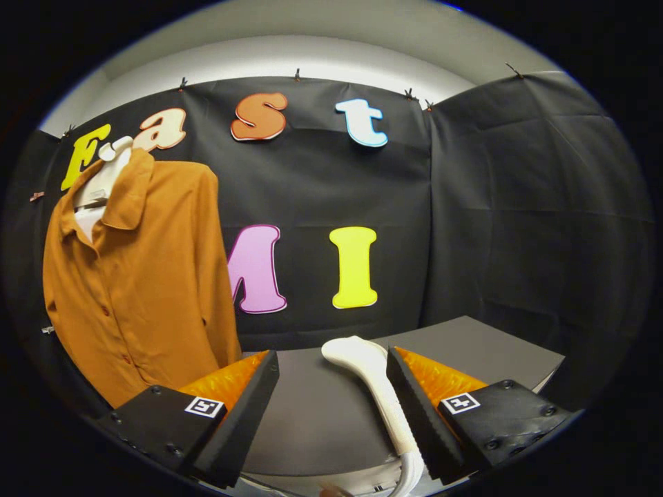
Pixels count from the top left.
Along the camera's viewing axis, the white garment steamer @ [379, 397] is 201 millimeters out.
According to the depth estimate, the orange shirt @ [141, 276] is 213 millimeters from the camera.
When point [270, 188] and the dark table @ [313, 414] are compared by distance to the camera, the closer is the dark table @ [313, 414].
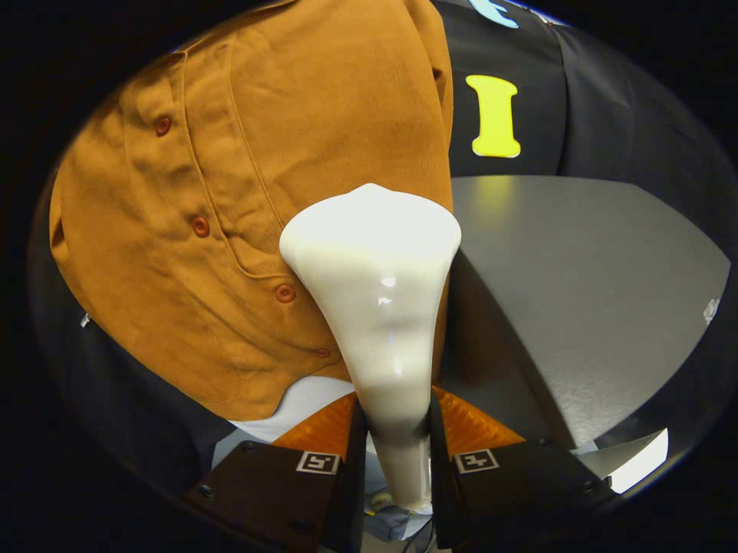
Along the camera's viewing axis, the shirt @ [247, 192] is 129 millimeters out.
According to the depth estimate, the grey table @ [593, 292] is 115 millimeters from the camera.
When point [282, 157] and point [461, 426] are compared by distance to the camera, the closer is point [461, 426].
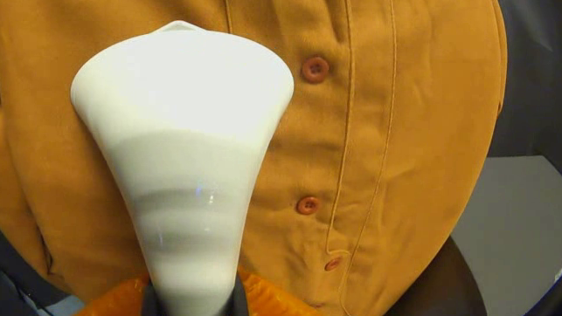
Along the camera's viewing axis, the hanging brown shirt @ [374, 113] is 165 millimeters out.
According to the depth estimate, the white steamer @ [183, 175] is 111 millimeters from the camera.
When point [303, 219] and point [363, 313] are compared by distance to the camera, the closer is point [303, 219].
